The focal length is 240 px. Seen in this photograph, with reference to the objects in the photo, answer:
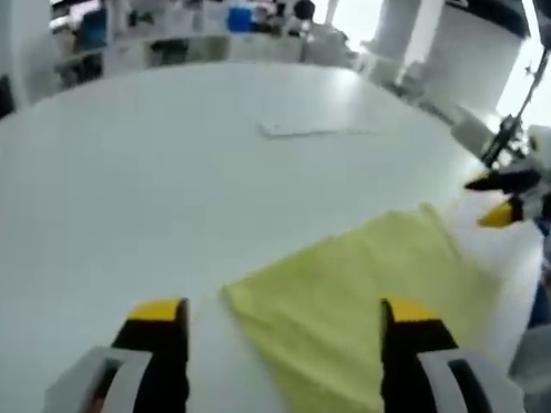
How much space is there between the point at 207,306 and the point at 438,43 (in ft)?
17.939

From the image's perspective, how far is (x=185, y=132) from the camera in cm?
39.4

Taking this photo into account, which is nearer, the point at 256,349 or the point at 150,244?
the point at 256,349

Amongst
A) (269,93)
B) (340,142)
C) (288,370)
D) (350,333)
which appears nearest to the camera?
(288,370)

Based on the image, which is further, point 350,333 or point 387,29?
point 387,29

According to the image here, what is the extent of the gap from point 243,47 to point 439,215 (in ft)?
7.239

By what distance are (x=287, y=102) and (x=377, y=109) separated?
1.057ft

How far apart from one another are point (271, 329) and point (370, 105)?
2.370 feet

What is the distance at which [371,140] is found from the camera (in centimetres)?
49.0

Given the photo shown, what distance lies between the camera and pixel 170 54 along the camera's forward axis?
3540 mm

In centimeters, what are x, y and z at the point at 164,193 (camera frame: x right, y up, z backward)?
(-14.6, 1.7, -28.7)

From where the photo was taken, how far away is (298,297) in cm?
21.0

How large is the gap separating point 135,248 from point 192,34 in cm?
219.7

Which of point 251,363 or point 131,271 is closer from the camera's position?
point 251,363

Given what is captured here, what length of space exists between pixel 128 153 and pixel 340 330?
1.290 ft

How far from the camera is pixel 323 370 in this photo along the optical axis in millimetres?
167

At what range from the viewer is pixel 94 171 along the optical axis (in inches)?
11.47

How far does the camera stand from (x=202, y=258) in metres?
0.235

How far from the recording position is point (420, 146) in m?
0.532

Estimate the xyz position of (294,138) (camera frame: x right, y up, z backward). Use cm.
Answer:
(3.5, 12.7, -43.0)

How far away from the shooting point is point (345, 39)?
2.499 meters

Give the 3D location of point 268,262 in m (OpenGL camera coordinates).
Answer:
(-0.007, -0.060, -0.247)

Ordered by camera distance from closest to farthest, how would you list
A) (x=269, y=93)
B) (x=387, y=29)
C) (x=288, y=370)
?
1. (x=288, y=370)
2. (x=269, y=93)
3. (x=387, y=29)
